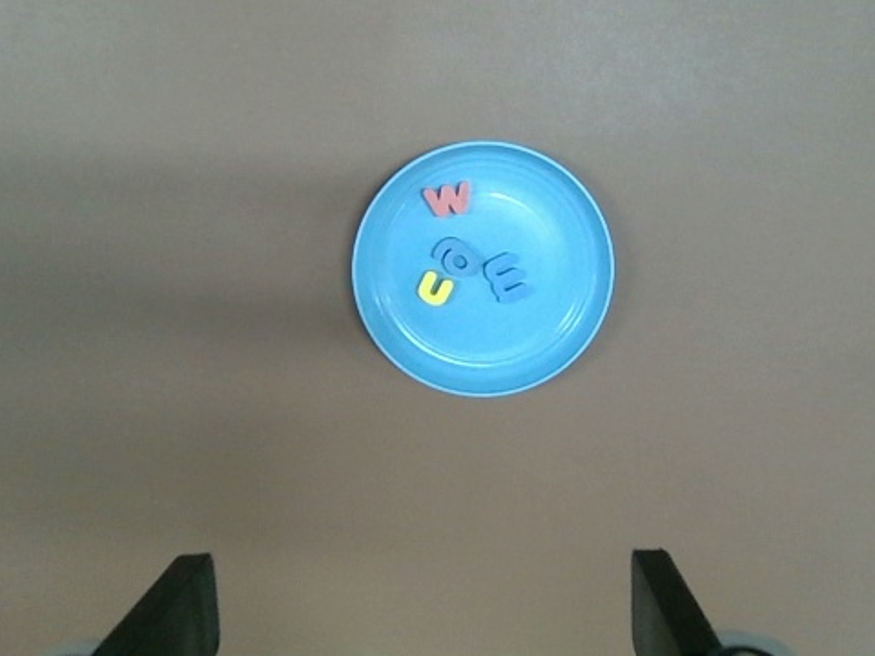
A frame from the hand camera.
**Question:** whats the distance gripper tips -> the blue plate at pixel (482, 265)
**Answer:** 400mm

